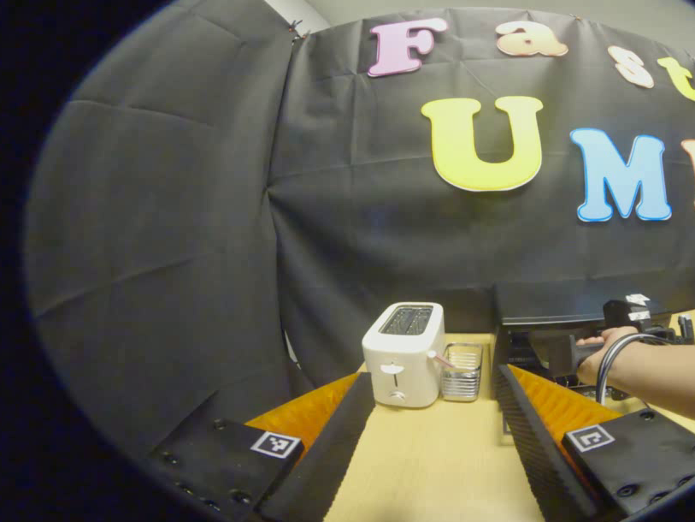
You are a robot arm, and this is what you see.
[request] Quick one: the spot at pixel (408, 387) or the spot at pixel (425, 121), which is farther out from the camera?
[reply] spot at pixel (425, 121)
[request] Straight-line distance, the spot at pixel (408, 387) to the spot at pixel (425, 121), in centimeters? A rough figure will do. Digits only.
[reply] 74
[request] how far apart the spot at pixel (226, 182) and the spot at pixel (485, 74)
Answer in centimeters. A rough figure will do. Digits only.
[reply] 81
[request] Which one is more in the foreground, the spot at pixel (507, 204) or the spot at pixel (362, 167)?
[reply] spot at pixel (507, 204)
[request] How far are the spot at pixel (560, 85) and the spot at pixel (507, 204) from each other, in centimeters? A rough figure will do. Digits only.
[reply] 48
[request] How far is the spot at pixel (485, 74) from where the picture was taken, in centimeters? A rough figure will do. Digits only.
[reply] 55
